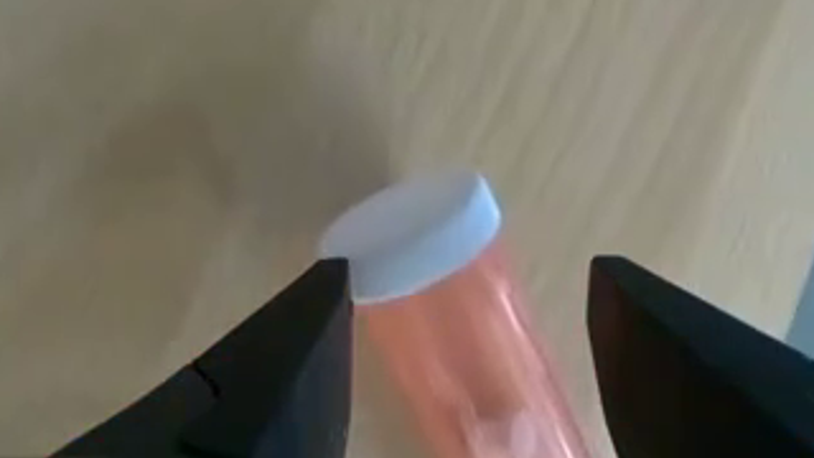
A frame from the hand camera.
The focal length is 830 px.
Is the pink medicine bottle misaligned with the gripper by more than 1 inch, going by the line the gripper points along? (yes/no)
no
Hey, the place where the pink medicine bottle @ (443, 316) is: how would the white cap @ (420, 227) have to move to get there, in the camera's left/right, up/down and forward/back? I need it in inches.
0.1 inches to the right, 0.6 inches down, 0.3 inches forward
